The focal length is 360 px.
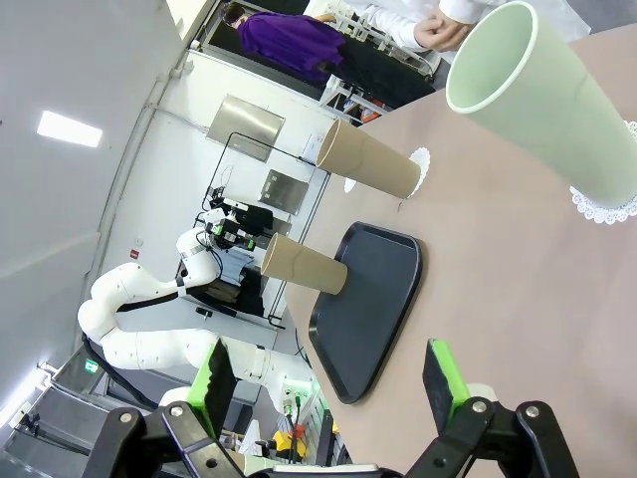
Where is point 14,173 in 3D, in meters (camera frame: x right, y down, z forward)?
(-2.047, -0.497, 1.724)

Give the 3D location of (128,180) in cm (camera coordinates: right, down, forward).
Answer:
(-232.3, -81.3, 383.6)

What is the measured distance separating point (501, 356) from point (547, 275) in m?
0.082

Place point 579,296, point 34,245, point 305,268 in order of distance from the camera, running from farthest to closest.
1. point 34,245
2. point 305,268
3. point 579,296

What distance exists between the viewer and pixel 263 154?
4157 mm

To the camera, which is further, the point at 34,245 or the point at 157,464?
the point at 34,245

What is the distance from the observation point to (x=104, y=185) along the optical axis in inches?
130.56

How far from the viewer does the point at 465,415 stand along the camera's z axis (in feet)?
0.291

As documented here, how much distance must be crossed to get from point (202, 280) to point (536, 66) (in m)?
1.073

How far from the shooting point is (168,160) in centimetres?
392.2

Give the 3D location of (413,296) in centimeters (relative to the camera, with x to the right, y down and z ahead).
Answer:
(11.8, 6.2, 46.2)

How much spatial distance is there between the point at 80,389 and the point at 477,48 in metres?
4.537

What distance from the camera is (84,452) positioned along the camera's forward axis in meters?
0.562

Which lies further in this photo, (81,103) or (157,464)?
(81,103)

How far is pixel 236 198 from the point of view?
4146 mm

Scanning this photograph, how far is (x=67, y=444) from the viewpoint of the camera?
0.522 metres

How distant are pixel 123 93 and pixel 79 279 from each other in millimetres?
2041

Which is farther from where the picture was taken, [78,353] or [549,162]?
[78,353]

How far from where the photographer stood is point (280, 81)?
163.21 inches

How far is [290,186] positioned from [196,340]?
3.520 m

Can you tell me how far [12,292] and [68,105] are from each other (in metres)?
1.494

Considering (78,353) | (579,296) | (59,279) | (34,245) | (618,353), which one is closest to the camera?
(618,353)

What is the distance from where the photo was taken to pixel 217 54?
156.83 inches
